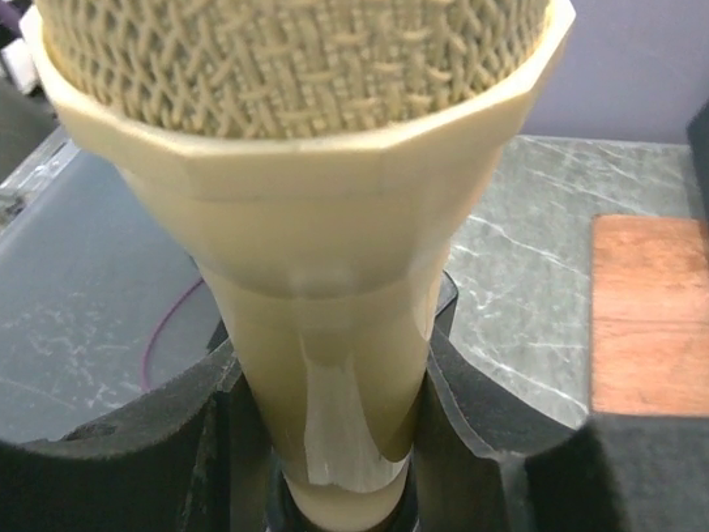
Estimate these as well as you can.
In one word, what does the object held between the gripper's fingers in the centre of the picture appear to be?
Microphone
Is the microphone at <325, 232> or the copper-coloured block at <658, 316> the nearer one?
the microphone
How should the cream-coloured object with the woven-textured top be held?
It should be gripped gently around its smooth, tapered body, without pressing on the woven-textured top.
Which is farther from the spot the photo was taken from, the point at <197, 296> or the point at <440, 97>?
the point at <197, 296>
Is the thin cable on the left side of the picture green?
No, the thin cable is purple.
